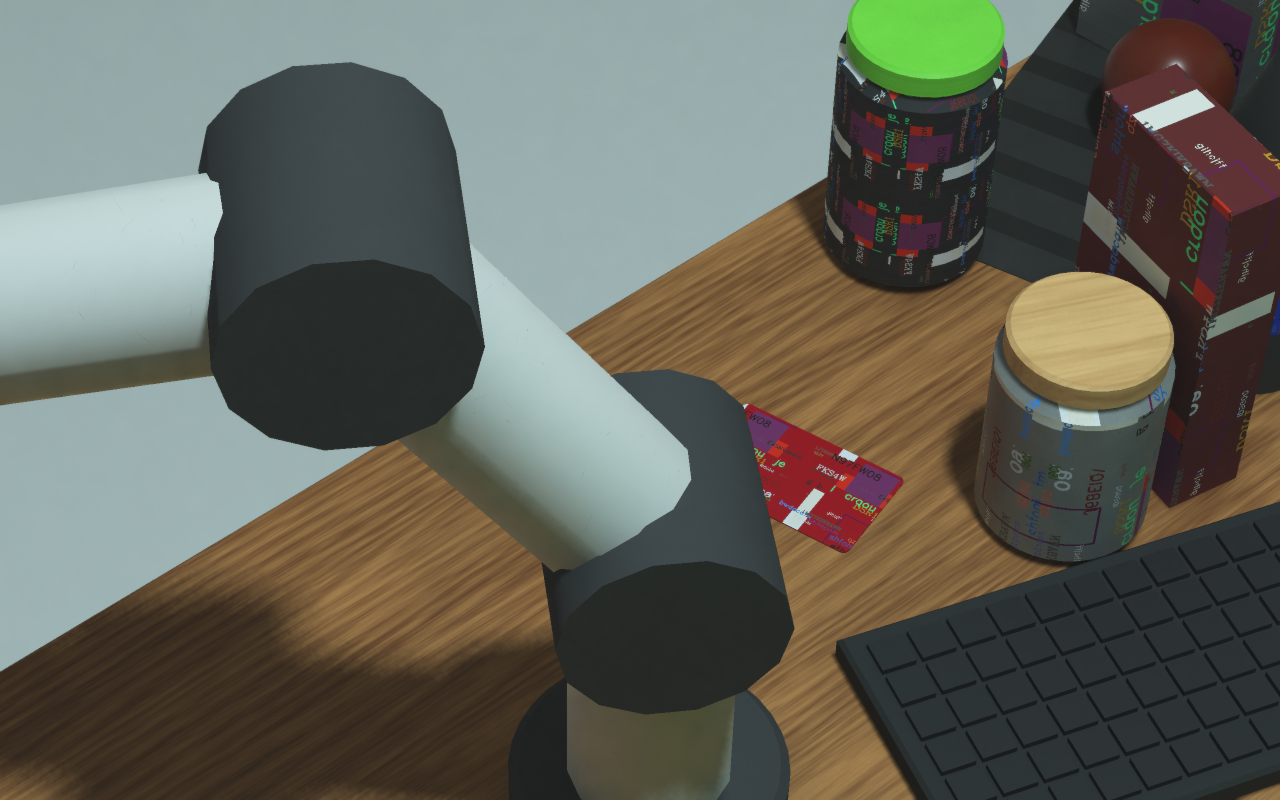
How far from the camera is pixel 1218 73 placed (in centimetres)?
151.4

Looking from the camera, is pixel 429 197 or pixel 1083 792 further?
pixel 1083 792

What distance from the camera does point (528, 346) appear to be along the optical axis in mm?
1041

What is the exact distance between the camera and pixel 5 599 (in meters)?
2.37

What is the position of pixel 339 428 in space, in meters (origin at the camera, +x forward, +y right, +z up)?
(1.008, -0.099, -0.009)

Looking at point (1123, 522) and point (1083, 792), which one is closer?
point (1083, 792)

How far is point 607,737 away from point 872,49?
1.233 ft

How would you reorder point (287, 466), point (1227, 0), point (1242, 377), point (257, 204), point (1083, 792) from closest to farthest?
1. point (257, 204)
2. point (1083, 792)
3. point (1242, 377)
4. point (1227, 0)
5. point (287, 466)

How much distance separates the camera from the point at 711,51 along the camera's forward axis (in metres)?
2.84

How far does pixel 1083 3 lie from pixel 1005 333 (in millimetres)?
349

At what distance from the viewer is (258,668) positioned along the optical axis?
131.9 cm

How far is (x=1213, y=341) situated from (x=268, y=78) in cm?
48.0

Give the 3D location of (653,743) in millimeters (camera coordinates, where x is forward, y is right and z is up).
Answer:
(1182, 5, -132)

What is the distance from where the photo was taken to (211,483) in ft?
8.07

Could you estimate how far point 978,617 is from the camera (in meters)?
1.32

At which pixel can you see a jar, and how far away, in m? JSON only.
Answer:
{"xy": [1074, 416], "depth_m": 1.297}

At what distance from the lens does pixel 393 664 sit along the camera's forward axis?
1.32 metres

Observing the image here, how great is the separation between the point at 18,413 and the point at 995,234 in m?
1.21
